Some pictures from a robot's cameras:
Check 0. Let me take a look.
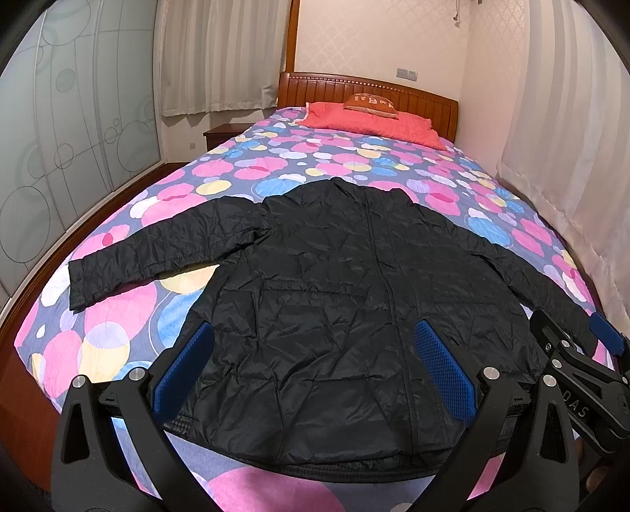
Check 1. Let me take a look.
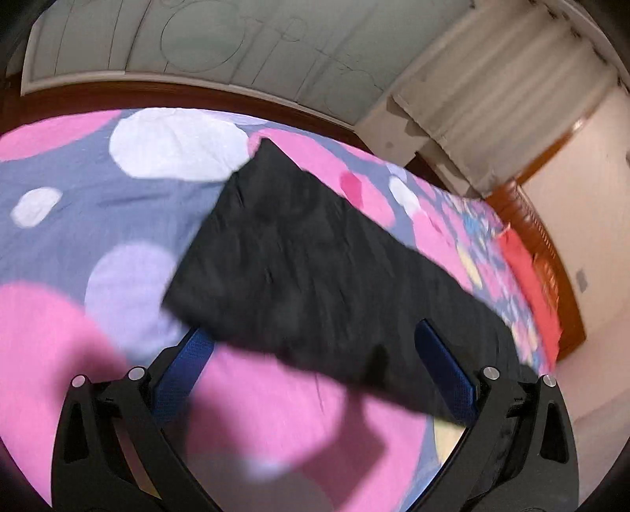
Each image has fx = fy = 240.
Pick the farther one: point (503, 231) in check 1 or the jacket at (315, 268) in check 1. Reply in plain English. point (503, 231) in check 1
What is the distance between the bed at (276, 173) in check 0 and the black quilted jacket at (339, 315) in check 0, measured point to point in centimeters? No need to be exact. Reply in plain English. That's roughly 52 centimetres.
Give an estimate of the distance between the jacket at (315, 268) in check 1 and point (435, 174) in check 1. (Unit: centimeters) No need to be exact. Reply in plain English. About 163 centimetres, straight-line.
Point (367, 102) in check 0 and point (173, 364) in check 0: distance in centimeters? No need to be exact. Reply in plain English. About 164 centimetres.
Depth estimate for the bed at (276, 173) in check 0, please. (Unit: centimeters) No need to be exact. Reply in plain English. Around 69 centimetres.
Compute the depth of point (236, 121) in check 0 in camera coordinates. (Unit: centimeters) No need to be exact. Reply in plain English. Somewhere near 183 centimetres.
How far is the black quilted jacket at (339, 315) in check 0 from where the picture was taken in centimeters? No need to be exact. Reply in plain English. Looks like 31 centimetres.
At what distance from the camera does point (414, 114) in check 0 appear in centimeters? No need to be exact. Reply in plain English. Roughly 154 centimetres.
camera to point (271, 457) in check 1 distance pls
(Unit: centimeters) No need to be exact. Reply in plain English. About 7 centimetres.
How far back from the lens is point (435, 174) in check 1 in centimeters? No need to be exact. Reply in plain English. Depth: 144 centimetres.
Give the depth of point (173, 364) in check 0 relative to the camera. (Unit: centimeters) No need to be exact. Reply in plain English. Looks like 7 centimetres.
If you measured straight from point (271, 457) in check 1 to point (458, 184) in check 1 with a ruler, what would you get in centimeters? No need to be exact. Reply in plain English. Best guess: 203 centimetres.
